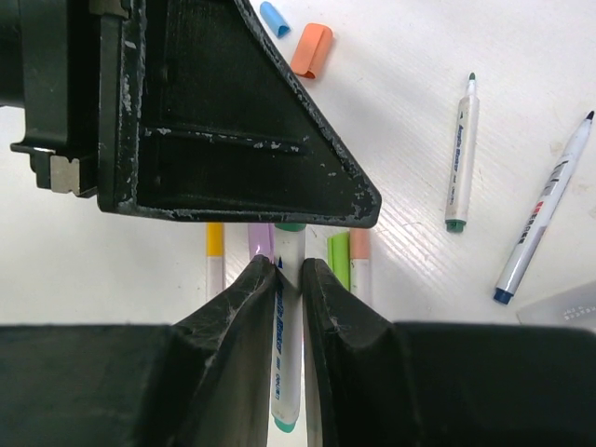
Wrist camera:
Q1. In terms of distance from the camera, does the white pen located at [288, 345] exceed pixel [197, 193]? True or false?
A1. true

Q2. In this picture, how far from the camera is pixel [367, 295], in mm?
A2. 252mm

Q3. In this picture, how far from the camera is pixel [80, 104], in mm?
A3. 92mm

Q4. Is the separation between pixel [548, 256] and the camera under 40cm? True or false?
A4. true

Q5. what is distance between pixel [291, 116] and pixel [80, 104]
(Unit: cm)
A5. 5.7cm

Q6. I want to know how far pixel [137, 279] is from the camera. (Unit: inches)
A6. 11.9in

